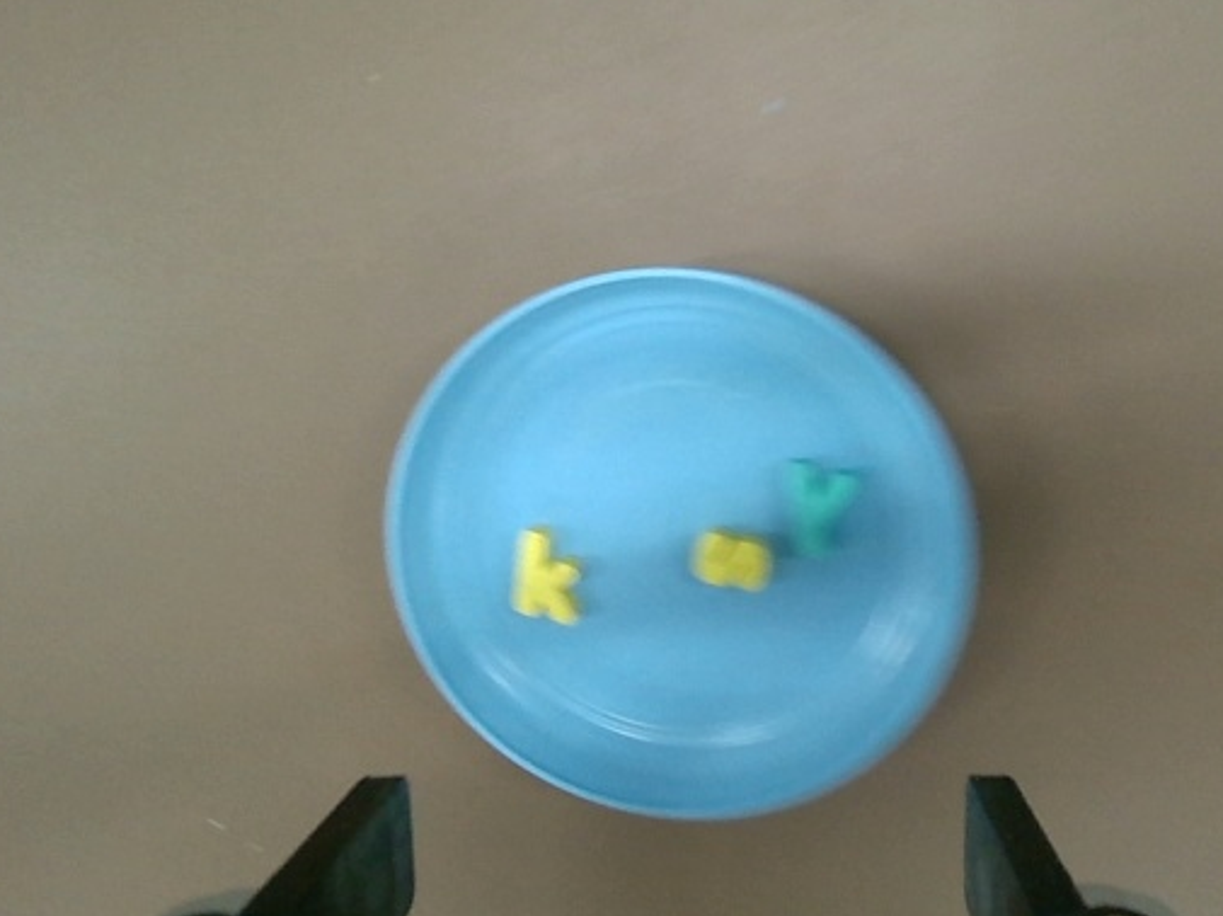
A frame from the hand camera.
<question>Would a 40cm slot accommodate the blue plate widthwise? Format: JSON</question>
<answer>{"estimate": true}</answer>
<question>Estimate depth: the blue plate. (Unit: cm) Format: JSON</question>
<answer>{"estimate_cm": 32.8}</answer>
